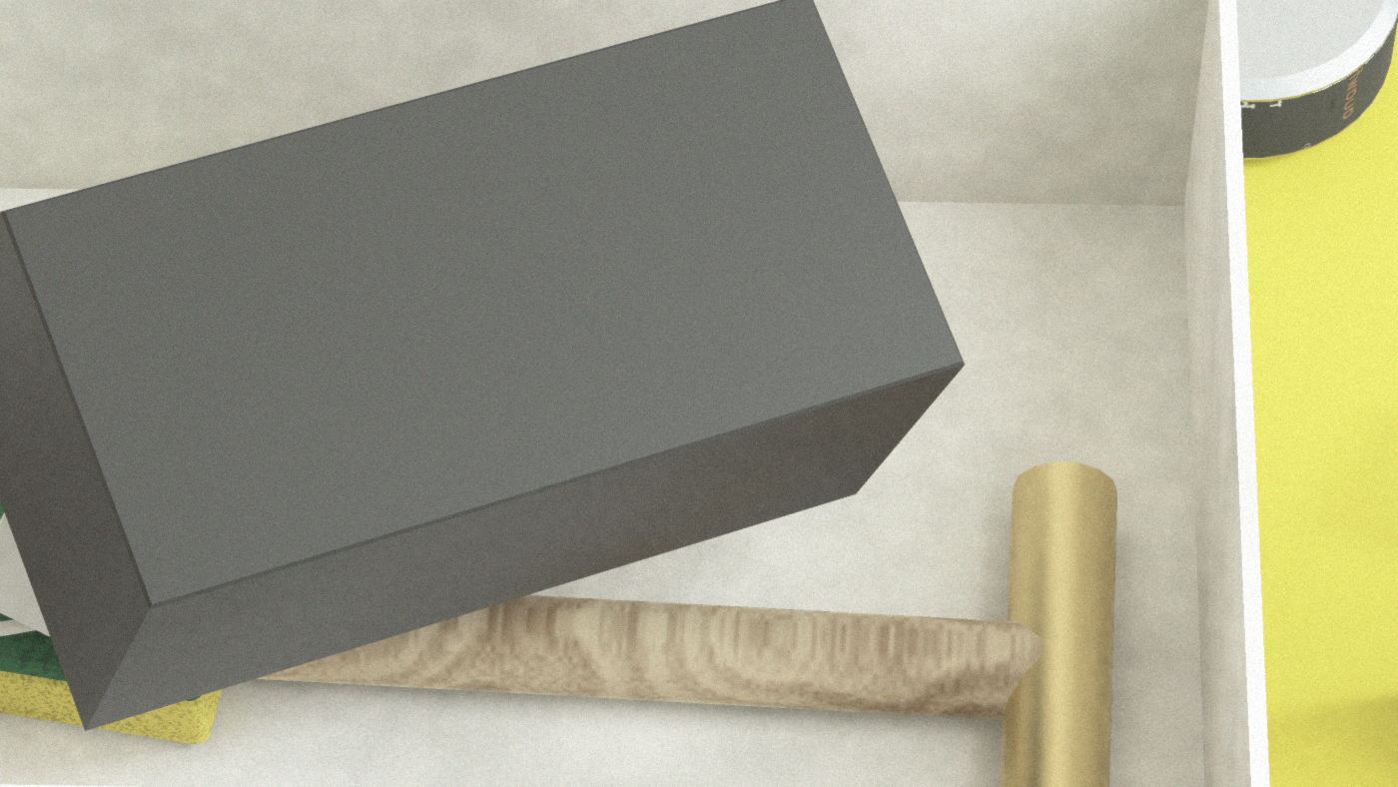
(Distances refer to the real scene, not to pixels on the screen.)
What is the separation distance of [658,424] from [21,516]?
157 millimetres

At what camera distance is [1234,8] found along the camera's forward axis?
1.412 m

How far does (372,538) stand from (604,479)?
6.0 centimetres

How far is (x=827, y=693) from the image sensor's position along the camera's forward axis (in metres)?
1.418

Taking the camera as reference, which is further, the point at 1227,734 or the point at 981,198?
the point at 981,198

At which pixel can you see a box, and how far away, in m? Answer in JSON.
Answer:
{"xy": [451, 355], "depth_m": 1.295}

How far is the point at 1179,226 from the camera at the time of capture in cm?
151.9

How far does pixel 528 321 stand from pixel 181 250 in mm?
82

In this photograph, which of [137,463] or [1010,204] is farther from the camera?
[1010,204]

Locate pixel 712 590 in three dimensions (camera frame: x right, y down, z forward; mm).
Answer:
(3, 51, 1455)

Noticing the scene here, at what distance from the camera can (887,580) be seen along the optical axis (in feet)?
4.778

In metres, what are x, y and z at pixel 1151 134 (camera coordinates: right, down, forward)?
(0.119, -0.068, 1.496)

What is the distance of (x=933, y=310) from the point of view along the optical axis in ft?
4.364

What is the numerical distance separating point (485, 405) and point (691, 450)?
0.164 ft

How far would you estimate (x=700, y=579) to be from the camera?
4.779ft

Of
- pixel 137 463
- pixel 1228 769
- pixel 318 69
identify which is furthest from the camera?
pixel 318 69

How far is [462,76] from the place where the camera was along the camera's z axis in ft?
4.859

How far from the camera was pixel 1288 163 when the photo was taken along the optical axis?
1.534 meters
